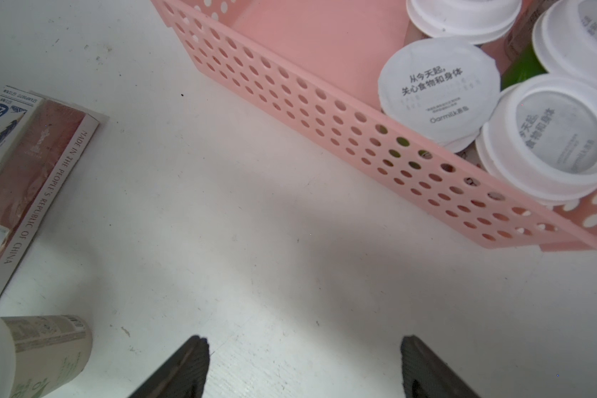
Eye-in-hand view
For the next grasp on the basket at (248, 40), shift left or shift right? Left.
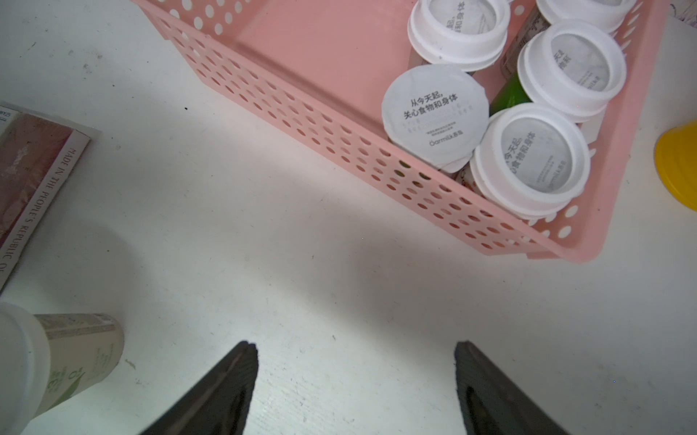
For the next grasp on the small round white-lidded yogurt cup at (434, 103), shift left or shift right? Right.
